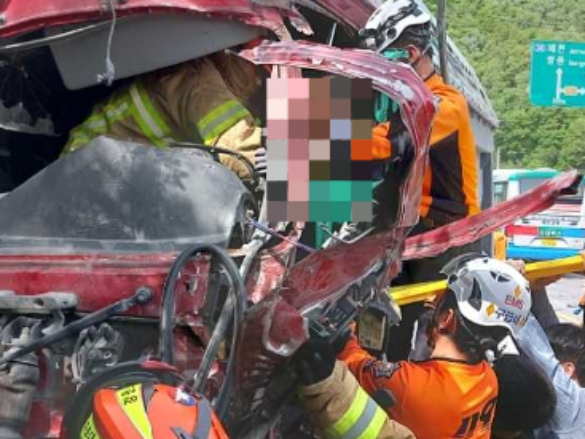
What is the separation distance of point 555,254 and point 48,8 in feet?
65.9

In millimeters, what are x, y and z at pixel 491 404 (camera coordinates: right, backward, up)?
(738, -3158, -684)

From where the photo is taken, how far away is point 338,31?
12.5 ft

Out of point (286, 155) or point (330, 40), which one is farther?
point (330, 40)

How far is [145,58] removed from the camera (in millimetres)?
2913

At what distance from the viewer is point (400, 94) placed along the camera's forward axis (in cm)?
241

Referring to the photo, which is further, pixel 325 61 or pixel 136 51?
pixel 136 51

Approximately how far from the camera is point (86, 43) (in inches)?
115

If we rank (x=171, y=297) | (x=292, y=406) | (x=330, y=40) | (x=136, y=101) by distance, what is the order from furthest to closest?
(x=330, y=40)
(x=136, y=101)
(x=292, y=406)
(x=171, y=297)

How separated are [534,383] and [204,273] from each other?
5.40 ft

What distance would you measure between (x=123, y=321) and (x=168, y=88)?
3.38ft

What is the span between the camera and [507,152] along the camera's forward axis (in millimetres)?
52431

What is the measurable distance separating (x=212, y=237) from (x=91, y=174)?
1.47 feet

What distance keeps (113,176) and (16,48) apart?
0.67 m

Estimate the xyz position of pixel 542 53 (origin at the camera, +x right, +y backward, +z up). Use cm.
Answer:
(635, -2160, 421)

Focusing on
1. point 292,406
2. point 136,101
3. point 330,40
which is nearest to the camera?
point 292,406

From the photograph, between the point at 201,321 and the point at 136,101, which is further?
the point at 136,101

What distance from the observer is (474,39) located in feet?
192

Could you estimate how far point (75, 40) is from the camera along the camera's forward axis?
290cm

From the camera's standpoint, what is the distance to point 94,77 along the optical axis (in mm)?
2913

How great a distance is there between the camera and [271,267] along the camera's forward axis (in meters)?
2.58

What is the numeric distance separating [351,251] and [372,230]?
0.13m

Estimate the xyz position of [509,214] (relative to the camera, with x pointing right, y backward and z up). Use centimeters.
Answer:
(82, -324, 2)
